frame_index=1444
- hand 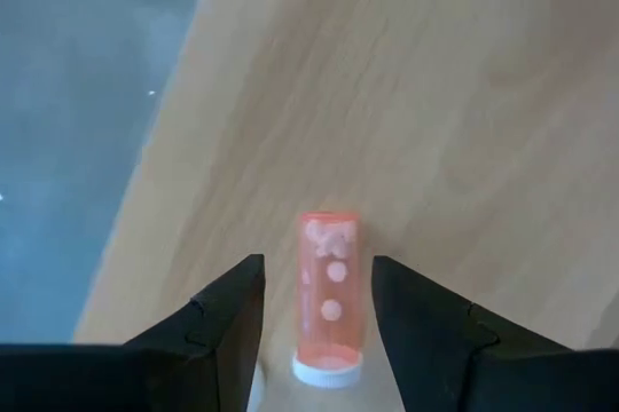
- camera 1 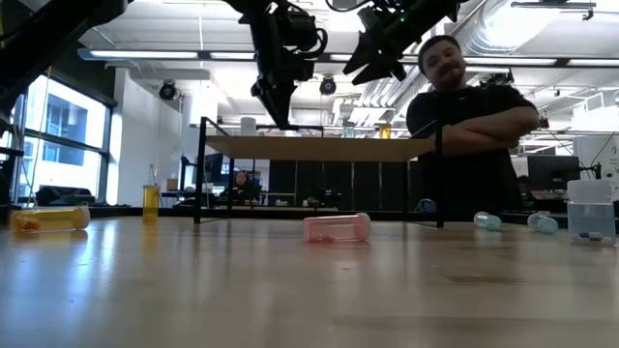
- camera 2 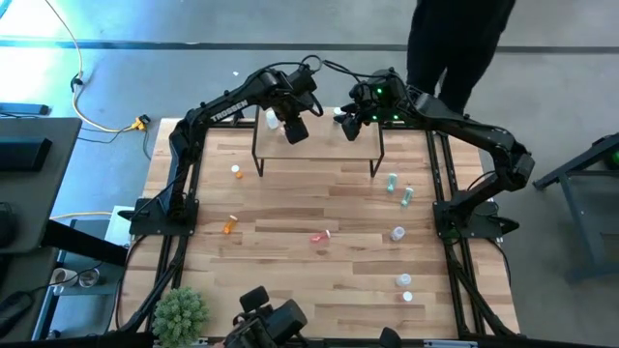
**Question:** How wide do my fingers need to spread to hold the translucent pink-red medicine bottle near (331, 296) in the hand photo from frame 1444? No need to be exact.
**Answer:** 26mm

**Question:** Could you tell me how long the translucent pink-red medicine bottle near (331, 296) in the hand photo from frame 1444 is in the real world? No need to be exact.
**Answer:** 69mm

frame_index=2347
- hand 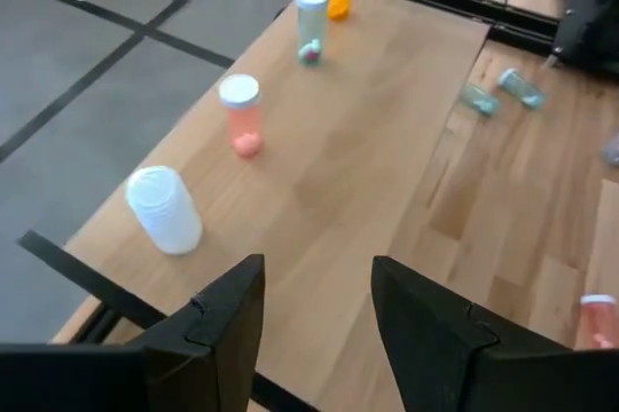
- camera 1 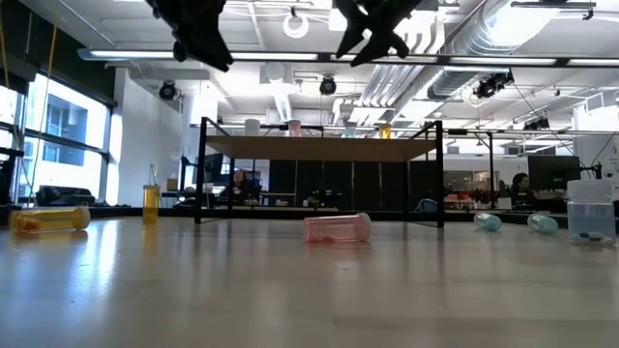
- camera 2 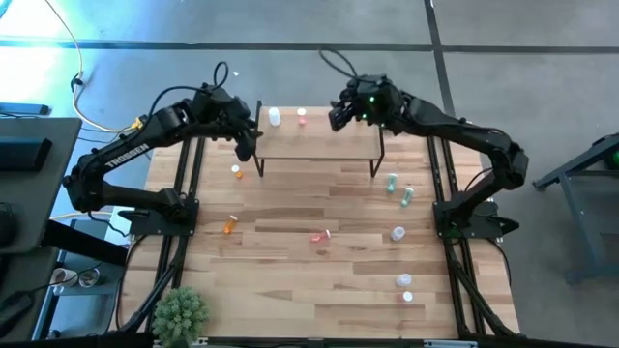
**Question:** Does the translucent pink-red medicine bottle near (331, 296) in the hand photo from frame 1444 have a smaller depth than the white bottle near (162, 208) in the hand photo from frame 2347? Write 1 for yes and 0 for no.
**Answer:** 1

